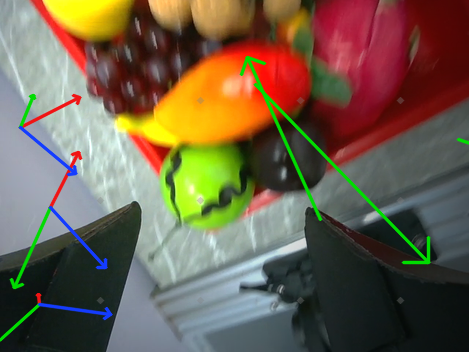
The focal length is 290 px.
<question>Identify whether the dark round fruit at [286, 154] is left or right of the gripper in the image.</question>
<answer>Right.</answer>
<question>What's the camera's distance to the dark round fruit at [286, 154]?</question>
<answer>0.209 m.</answer>
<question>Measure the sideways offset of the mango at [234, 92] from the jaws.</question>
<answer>0.006 m right.</answer>
